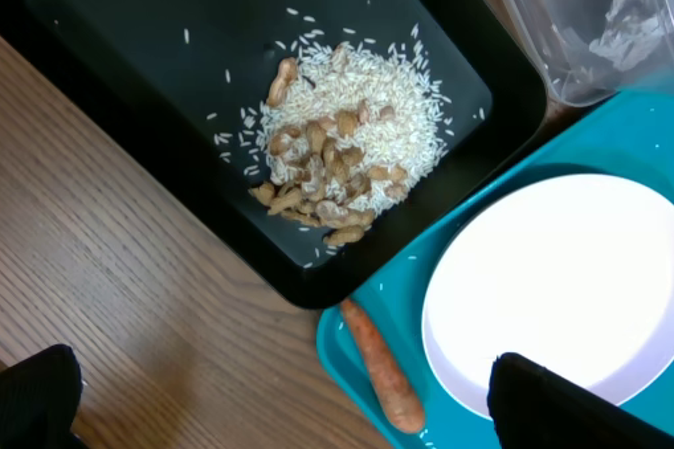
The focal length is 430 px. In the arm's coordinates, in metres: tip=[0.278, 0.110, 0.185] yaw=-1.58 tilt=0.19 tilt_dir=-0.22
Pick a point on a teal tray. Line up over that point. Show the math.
Teal tray: at (638, 141)
Spot straight below the gripper: (273, 194)
Gap right in the image ≈ 0.235 m
Gap up in the image ≈ 0.033 m
Image right, in the arm's axes = (cos(yaw), sin(yaw)) = (cos(-1.58), sin(-1.58)) = (-0.009, -1.000)
Image up, in the arm's axes = (-sin(yaw), cos(yaw)) = (1.000, -0.009)
Move = gap right × image right + gap up × image up = 0.235 × (-0.009, -1.000) + 0.033 × (1.000, -0.009) = (0.031, -0.235) m
Goal = tip + move = (0.278, 0.110) + (0.031, -0.235) = (0.309, -0.125) m
Length of the move = √(0.031² + (-0.235)²) = 0.237 m
Lined up to begin with (within 0.02 m)? 0.237 ≥ 0.02, so no
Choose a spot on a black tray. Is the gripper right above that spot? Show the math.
Black tray: at (94, 29)
Spot straight below the gripper: (273, 194)
Gap right in the image ≈ -0.103 m
Gap up in the image ≈ 0.096 m
Image right, in the arm's axes = (cos(yaw), sin(yaw)) = (cos(-1.58), sin(-1.58)) = (-0.009, -1.000)
Image up, in the arm's axes = (-sin(yaw), cos(yaw)) = (1.000, -0.009)
Move = gap right × image right + gap up × image up = -0.103 × (-0.009, -1.000) + 0.096 × (1.000, -0.009) = (0.097, 0.102) m
Goal = tip + move = (0.278, 0.110) + (0.097, 0.102) = (0.375, 0.212) m
Length of the move = √(0.097² + 0.102²) = 0.141 m
Lined up (within 0.02 m)? 0.141 ≥ 0.02, so no
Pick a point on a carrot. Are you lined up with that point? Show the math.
Carrot: at (400, 403)
Spot straight below the gripper: (273, 194)
Gap right in the image ≈ 0.087 m
Gap up in the image ≈ -0.143 m
Image right, in the arm's axes = (cos(yaw), sin(yaw)) = (cos(-1.58), sin(-1.58)) = (-0.009, -1.000)
Image up, in the arm's axes = (-sin(yaw), cos(yaw)) = (1.000, -0.009)
Move = gap right × image right + gap up × image up = 0.087 × (-0.009, -1.000) + (-0.143) × (1.000, -0.009) = (-0.144, -0.086) m
Goal = tip + move = (0.278, 0.110) + (-0.144, -0.086) = (0.134, 0.024) m
Length of the move = √((-0.144)² + (-0.086)²) = 0.168 m
Lined up (within 0.02 m)? 0.168 ≥ 0.02, so no
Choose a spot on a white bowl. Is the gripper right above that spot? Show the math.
White bowl: at (566, 284)
Spot straight below the gripper: (273, 194)
Gap right in the image ≈ 0.206 m
Gap up in the image ≈ -0.066 m
Image right, in the arm's axes = (cos(yaw), sin(yaw)) = (cos(-1.58), sin(-1.58)) = (-0.009, -1.000)
Image up, in the arm's axes = (-sin(yaw), cos(yaw)) = (1.000, -0.009)
Move = gap right × image right + gap up × image up = 0.206 × (-0.009, -1.000) + (-0.066) × (1.000, -0.009) = (-0.068, -0.205) m
Goal = tip + move = (0.278, 0.110) + (-0.068, -0.205) = (0.210, -0.095) m
Length of the move = √((-0.068)² + (-0.205)²) = 0.216 m
Lined up (within 0.02 m)? 0.216 ≥ 0.02, so no
